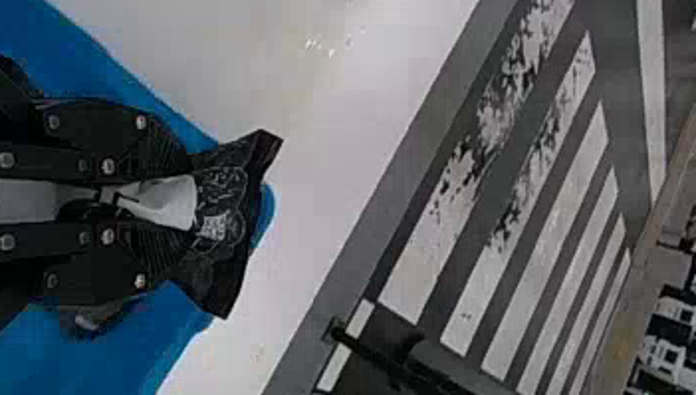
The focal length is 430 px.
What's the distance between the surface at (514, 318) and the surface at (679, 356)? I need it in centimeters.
652 cm.

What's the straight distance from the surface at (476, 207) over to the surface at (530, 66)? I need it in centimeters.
86 cm.

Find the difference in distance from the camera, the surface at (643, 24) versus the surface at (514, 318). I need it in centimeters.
58 cm.

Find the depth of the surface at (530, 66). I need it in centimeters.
246 cm.

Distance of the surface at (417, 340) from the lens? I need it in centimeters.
226 cm.

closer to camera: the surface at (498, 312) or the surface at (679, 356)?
The surface at (498, 312).

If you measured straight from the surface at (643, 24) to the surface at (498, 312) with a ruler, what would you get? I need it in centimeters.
283 cm.

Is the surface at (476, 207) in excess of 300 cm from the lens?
No.

